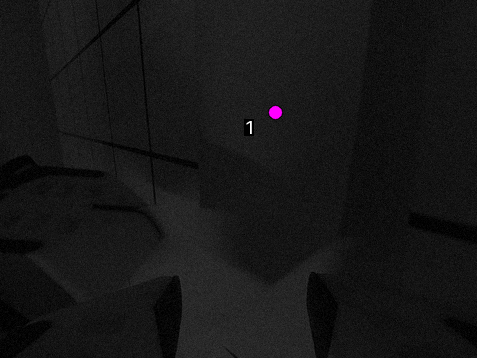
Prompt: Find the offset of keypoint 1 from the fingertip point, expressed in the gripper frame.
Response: 11 millimeters to the right, 47 millimeters up and 39 millimeters forward in the hand's frame.

